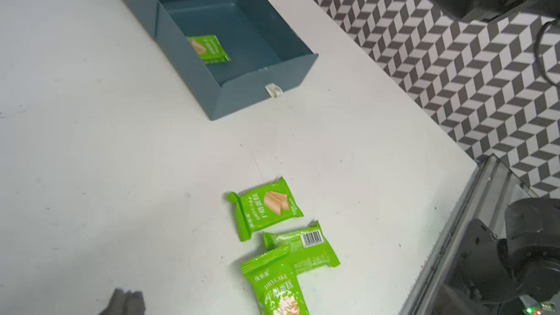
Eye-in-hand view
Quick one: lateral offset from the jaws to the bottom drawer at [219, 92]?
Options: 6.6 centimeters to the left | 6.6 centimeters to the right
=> 6.6 centimeters to the left
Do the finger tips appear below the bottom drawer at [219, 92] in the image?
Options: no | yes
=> yes
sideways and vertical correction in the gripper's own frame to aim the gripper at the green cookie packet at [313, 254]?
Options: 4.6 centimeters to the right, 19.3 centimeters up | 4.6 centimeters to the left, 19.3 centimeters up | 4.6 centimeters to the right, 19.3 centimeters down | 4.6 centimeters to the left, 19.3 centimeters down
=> 4.6 centimeters to the right, 19.3 centimeters down
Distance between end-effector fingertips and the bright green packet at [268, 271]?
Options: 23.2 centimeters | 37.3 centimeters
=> 23.2 centimeters
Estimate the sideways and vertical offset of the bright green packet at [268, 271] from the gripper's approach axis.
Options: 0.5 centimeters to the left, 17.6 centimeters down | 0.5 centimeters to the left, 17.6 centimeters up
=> 0.5 centimeters to the left, 17.6 centimeters down
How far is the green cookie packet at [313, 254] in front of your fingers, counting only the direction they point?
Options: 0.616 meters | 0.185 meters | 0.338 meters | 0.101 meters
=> 0.185 meters
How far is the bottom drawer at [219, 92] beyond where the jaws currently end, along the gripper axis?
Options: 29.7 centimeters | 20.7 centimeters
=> 29.7 centimeters
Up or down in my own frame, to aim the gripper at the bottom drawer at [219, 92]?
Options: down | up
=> down
